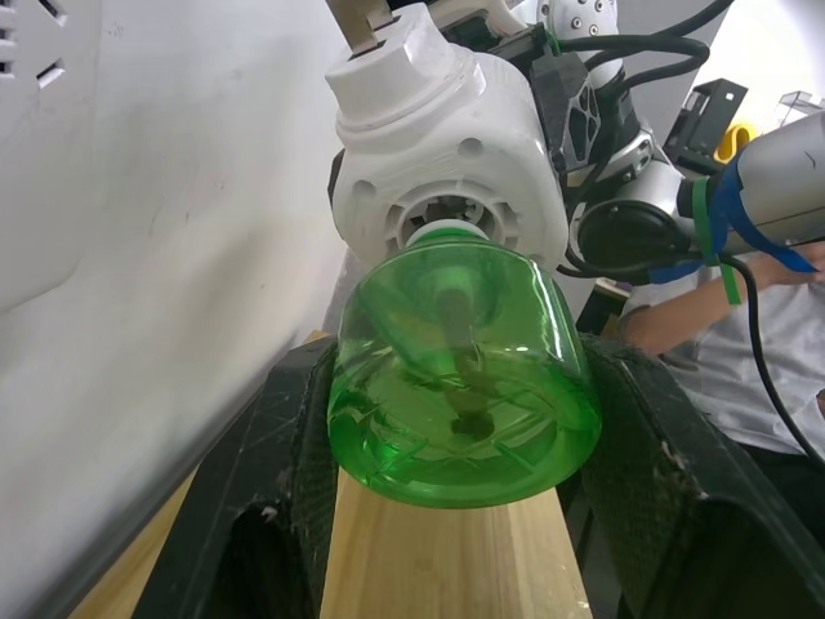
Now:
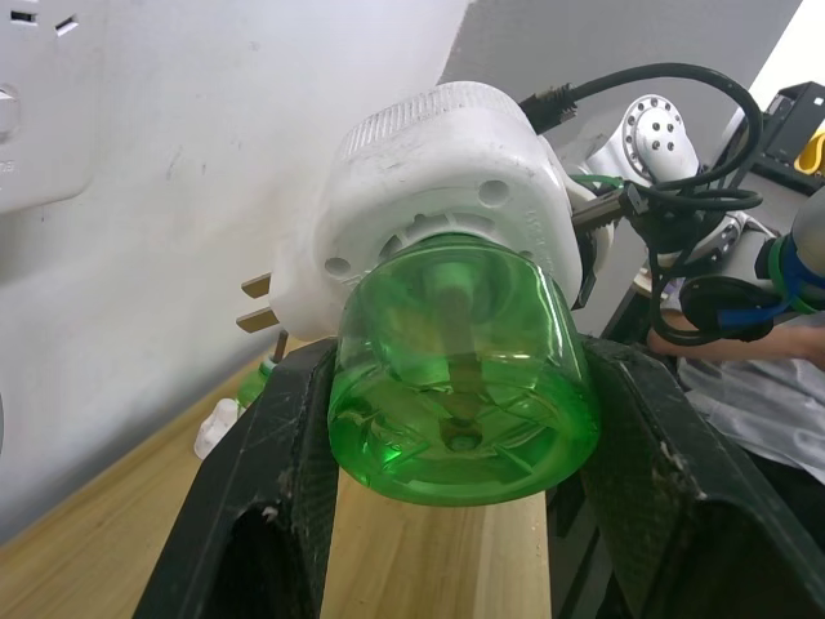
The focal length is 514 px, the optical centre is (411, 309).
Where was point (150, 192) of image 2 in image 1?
[132, 255]
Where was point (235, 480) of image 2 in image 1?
on the gripper
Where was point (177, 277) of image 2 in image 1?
[162, 346]
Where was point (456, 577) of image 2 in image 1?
out of view
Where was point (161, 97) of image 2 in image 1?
[142, 142]
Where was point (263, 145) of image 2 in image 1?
[244, 184]
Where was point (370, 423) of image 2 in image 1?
on the gripper
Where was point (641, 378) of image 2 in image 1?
on the gripper
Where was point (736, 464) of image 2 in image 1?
on the gripper
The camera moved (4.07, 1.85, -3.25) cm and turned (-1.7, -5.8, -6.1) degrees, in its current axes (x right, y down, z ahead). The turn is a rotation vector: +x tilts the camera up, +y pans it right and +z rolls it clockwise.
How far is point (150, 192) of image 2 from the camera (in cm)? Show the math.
In image 1: (132, 255)
Lens distortion: small
Without the rotation = (132, 255) rotated by (1.7, 5.8, 6.1) degrees = (203, 217)
Parallax in x = 203 − 150 = 53 px
Pixels from centre = 203 − 411 = -208 px
Depth = (focal length × move right − pixels from centre × move ahead) ÷ parallax = (514 × 4.07 − (-208) × (-3.25)) ÷ 53 = (2091.98 − 676) ÷ 53 = 1415.98 ÷ 53 = 26.7 cm
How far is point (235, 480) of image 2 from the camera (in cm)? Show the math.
In image 1: it moves with the camera, so can't triangulate
Estimated depth ≈ 6.0 cm
